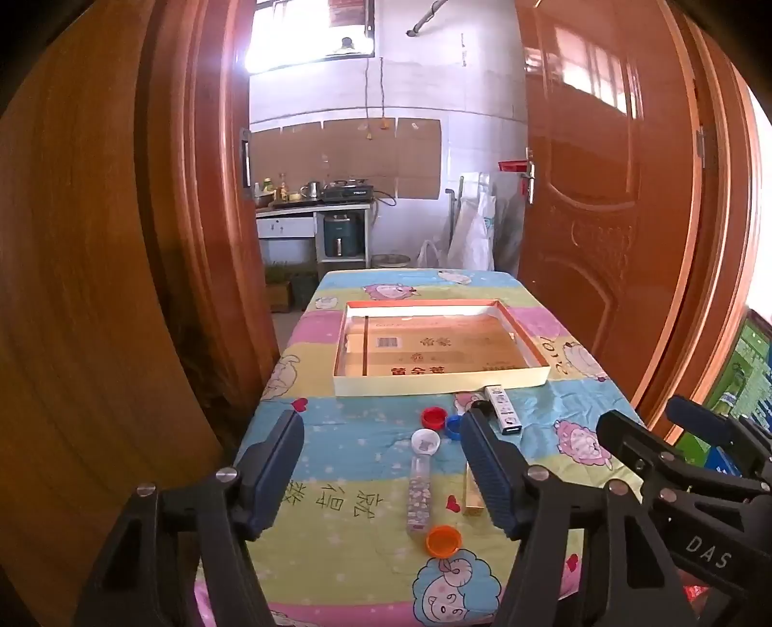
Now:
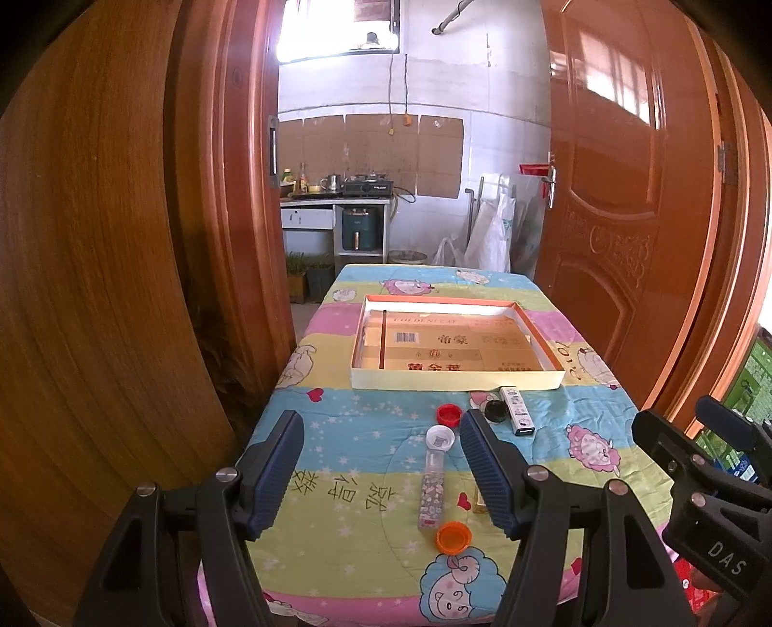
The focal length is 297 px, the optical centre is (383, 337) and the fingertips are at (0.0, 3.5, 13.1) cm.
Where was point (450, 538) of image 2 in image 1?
[440, 541]
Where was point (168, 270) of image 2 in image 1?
[146, 288]
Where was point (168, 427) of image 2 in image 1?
[154, 442]
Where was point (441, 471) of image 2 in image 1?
[427, 475]
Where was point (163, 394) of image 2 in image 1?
[147, 410]
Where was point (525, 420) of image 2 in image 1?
[512, 418]
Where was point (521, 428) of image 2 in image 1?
[507, 426]
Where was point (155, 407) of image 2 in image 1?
[140, 423]
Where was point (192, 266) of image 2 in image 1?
[170, 283]
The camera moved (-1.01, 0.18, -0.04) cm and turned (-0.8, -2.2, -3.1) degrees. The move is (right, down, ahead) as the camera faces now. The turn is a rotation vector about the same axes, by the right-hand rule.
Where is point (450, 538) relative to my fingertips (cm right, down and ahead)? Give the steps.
Same point in image 1: (440, 541)
Lens distortion: too large to triangulate
Depth ≈ 20.4 cm
Right of the camera ≈ 5.7 cm
Down from the camera ≈ 17.0 cm
From the fingertips = (right, down, depth) - fingertips = (5.7, 17.0, 20.4) - (0.0, 3.5, 13.1) = (5.7, 13.5, 7.3) cm
If I closed now, would that point be between the fingertips? no
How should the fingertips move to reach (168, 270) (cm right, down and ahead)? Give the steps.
Same point in image 1: (146, 288)
Lens distortion: too large to triangulate
Depth ≈ 18.7 cm
Right of the camera ≈ -17.2 cm
Down from the camera ≈ -5.3 cm
From the fingertips = (right, down, depth) - fingertips = (-17.2, -5.3, 18.7) - (0.0, 3.5, 13.1) = (-17.2, -8.8, 5.6) cm
If I closed now, would that point be between the fingertips? no
